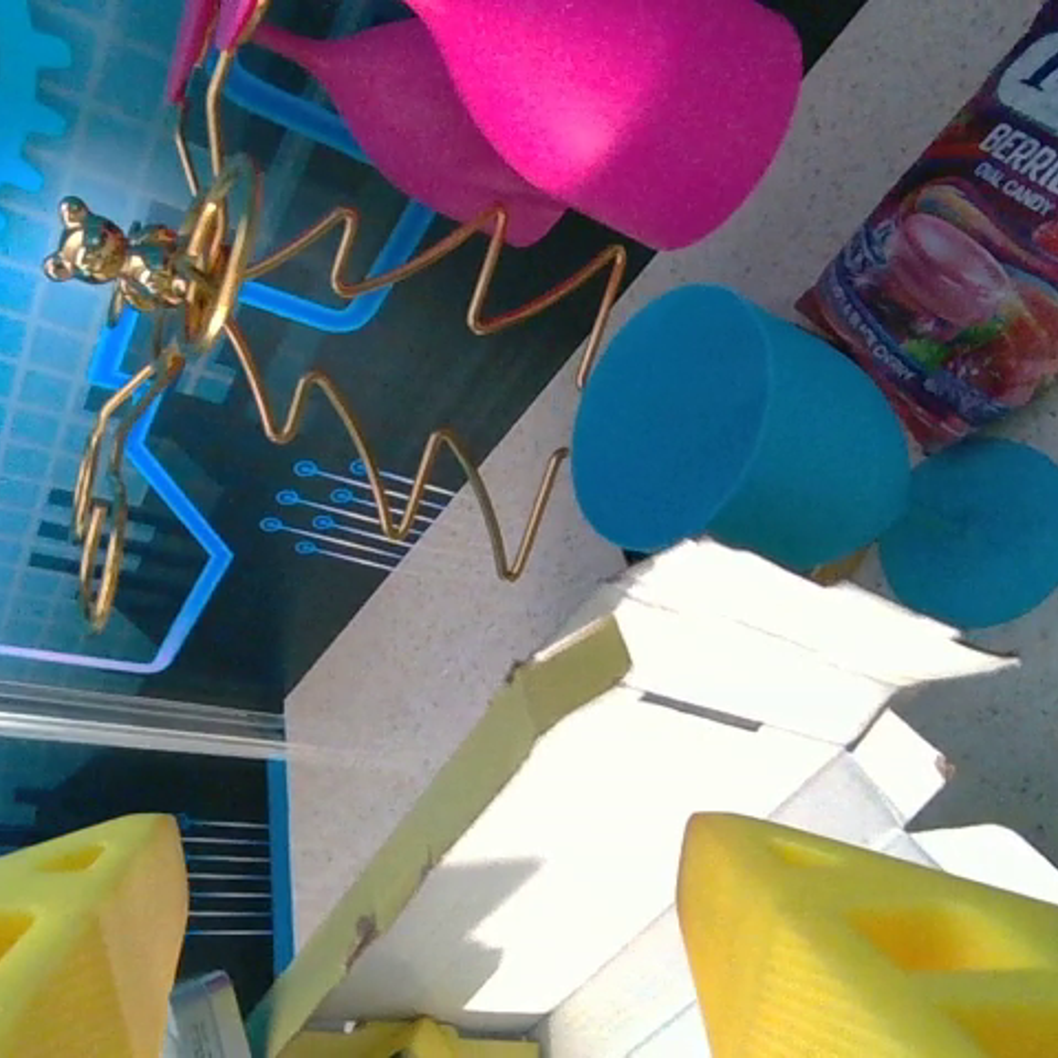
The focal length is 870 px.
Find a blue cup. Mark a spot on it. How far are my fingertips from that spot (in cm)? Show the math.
Where the fingertips would meet: pixel (430, 858), depth: about 9.3 cm
Blue cup: pixel (730, 428), depth: about 23.6 cm
Ahead = object depth - fingertip depth = 23.6 - 9.3 = 14.3 cm
Right of the fingertips: about 8.4 cm
Down from the fingertips: about -6.5 cm
Distance = sqrt(ahead^2 + right^2 + down^2) = sqrt(14.3^2 + 8.4^2 + (-6.5)^2) = 17.8 cm
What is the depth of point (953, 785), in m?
0.32
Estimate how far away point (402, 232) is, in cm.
51.5
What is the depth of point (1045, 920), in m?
0.07
